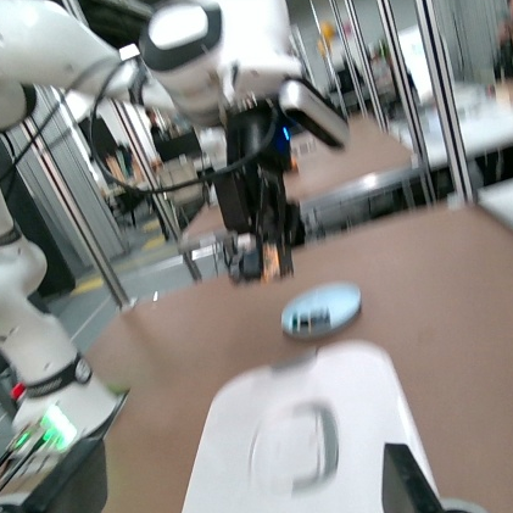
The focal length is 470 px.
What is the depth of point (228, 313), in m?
1.228
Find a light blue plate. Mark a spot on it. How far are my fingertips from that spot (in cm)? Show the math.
Where the fingertips would meet: at (248, 452), depth ≈ 16.4 cm
Light blue plate: at (327, 308), depth ≈ 102.6 cm
Forward = object depth − fingertip depth = 102.6 − 16.4 = 86.2 cm
Right of the fingertips ≈ 11.4 cm
Down from the fingertips ≈ 0.1 cm
Distance = √(forward² + right² + down²) = √(86.2² + 11.4² + 0.1²) = 87.0 cm
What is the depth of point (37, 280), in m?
0.892
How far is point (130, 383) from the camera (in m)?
1.073
